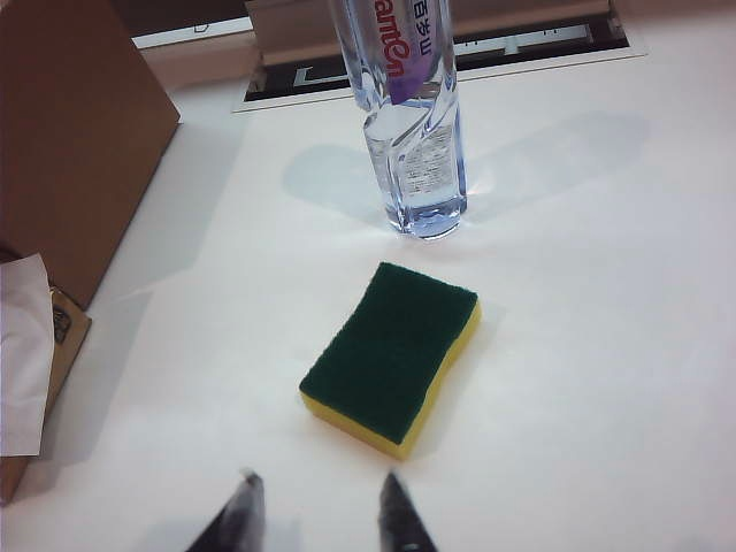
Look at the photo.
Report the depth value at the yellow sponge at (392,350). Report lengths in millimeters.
307 millimeters.

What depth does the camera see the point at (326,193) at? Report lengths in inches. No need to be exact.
17 inches.

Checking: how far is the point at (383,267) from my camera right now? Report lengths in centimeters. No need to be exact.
34 centimeters.

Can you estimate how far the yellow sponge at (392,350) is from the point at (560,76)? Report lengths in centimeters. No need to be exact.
31 centimeters.

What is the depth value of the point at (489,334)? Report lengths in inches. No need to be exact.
13 inches.

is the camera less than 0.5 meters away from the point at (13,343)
Yes.

